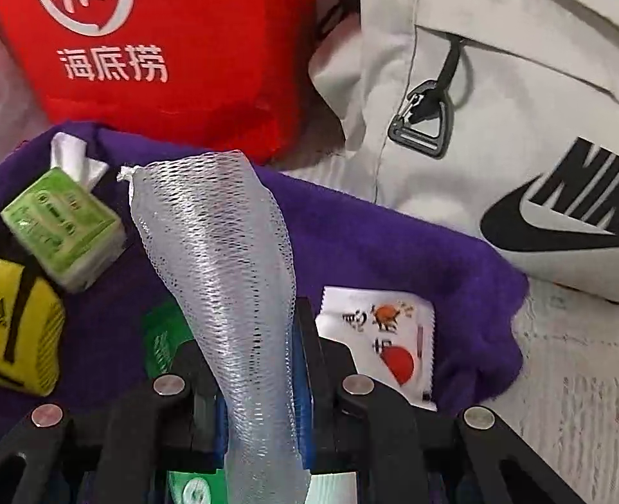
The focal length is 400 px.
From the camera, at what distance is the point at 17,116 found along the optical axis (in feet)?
0.900

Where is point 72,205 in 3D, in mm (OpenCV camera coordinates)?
(-147, -26, 213)

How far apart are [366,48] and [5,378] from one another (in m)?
0.283

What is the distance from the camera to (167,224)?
94mm

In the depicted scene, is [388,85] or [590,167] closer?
[590,167]

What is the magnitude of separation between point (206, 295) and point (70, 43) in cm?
23.1

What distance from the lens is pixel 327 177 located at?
28.1 cm

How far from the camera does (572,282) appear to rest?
21.2 cm

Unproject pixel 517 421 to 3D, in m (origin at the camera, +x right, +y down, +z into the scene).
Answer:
(0.117, 0.096, 0.184)

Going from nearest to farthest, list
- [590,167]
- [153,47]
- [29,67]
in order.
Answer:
[590,167], [153,47], [29,67]

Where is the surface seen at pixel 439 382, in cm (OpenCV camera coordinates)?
(6.5, 6.5, 18.2)

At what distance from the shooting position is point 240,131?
24.5cm

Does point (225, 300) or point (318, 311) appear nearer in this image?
point (225, 300)

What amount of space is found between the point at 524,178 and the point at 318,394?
0.528 feet

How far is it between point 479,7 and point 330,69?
10.1 centimetres

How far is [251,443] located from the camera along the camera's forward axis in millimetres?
93

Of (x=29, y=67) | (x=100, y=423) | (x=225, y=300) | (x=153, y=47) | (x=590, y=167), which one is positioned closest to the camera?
(x=100, y=423)

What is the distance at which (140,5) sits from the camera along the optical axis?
0.572 ft

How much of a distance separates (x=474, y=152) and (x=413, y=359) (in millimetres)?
109

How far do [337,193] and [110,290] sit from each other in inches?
5.84

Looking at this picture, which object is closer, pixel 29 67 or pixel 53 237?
pixel 53 237

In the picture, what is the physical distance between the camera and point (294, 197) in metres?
0.230

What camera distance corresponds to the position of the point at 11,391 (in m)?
0.173
